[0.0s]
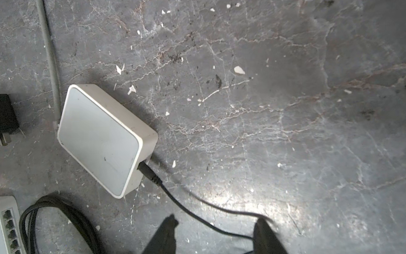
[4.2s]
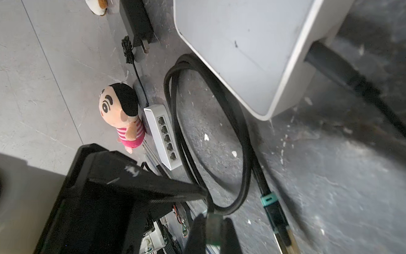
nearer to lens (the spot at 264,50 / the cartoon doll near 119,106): the spot at 264,50
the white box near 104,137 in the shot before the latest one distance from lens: 0.203 metres
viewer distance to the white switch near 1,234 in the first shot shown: 0.342 metres
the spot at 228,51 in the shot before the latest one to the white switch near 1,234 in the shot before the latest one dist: 0.422 metres
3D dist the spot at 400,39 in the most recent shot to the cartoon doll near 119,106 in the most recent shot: 0.524 metres
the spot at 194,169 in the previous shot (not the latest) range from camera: 0.192 metres
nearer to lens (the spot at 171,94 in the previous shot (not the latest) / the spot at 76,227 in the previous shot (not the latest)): the spot at 171,94 in the previous shot (not the latest)
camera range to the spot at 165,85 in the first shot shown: 0.190 metres
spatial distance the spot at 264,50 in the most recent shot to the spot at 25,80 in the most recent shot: 0.729 metres
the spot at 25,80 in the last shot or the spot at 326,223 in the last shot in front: the spot at 326,223 in the last shot
